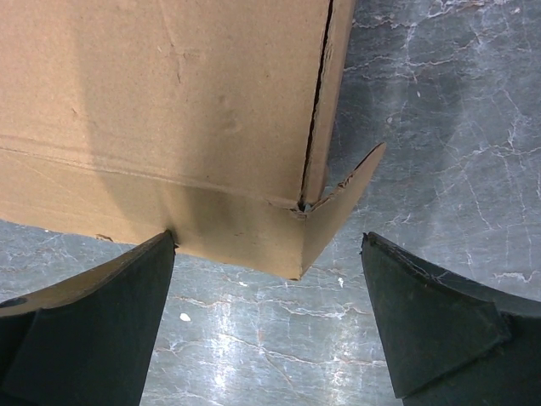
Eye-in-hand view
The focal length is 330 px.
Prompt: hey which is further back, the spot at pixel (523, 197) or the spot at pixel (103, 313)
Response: The spot at pixel (523, 197)

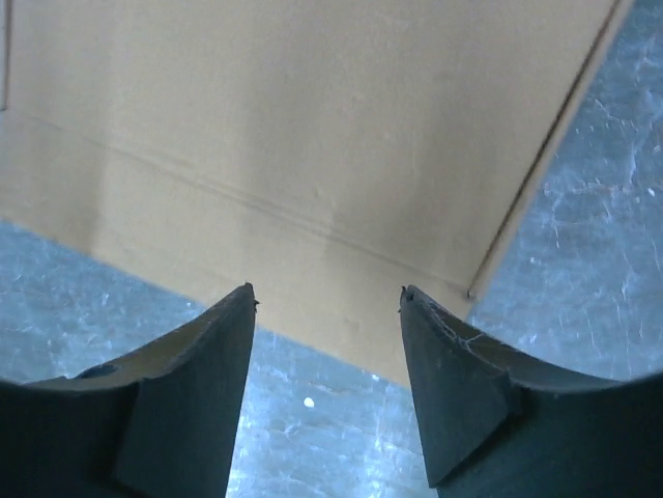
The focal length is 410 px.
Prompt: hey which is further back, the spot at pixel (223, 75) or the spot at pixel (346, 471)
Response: The spot at pixel (346, 471)

